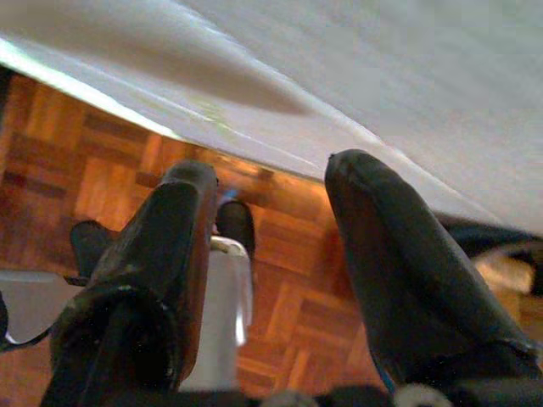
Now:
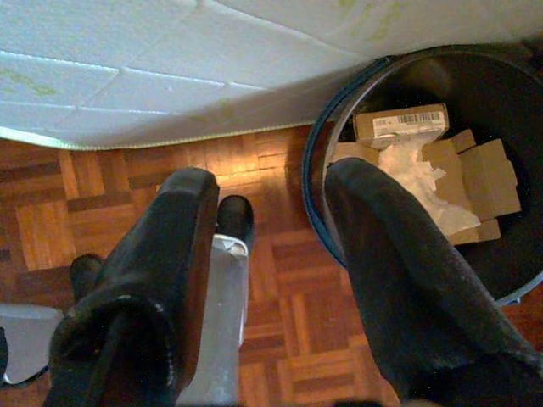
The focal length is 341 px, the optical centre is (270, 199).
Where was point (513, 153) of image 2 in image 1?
out of view
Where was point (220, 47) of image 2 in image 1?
hidden
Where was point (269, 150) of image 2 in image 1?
hidden
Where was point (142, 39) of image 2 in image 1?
hidden
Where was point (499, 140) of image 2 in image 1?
out of view
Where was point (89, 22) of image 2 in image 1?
hidden
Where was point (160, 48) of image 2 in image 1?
hidden
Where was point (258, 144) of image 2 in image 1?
hidden
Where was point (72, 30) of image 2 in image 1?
hidden
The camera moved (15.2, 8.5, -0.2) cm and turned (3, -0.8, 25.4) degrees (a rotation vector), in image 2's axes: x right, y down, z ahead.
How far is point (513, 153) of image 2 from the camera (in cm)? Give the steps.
In image 1: out of view, so can't triangulate
Depth by eye ≈ 40.5 cm
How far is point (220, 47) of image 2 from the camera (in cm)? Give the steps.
In image 1: hidden, so can't triangulate
Depth by eye ≈ 26.3 cm
